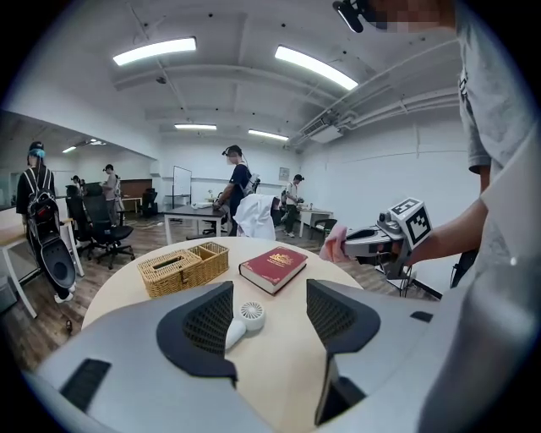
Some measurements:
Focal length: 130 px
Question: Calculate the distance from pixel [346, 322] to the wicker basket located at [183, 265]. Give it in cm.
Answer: about 41.1 centimeters

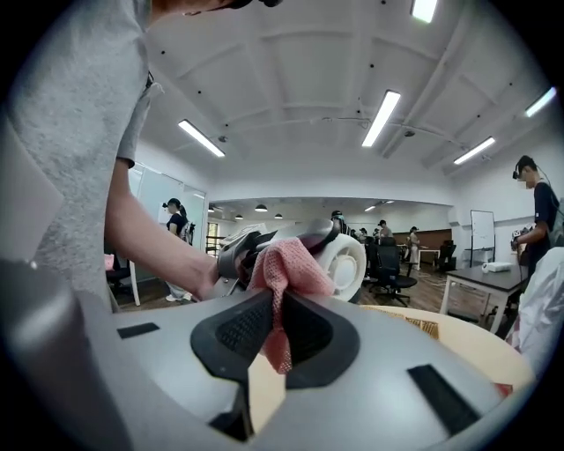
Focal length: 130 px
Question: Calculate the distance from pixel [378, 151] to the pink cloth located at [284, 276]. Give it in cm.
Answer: about 453.6 centimeters

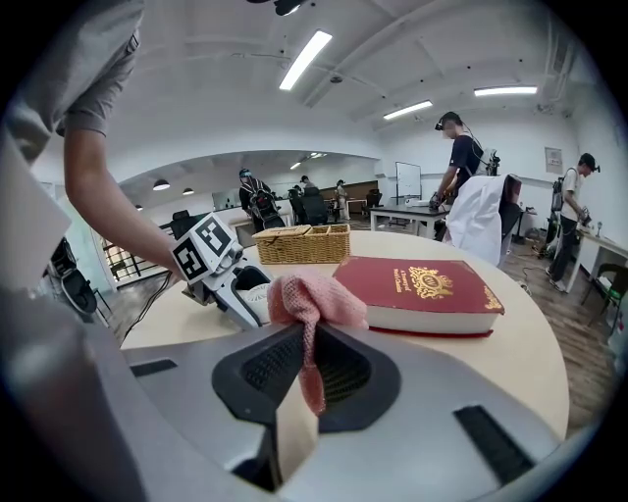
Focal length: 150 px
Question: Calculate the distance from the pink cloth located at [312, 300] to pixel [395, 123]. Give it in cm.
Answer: about 561.9 centimeters

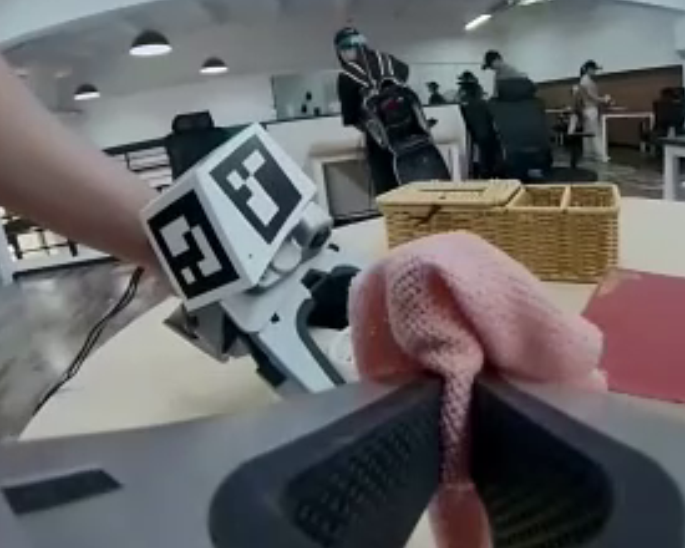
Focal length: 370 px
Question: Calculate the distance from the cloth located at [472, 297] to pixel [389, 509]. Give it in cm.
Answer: about 6.1 centimeters

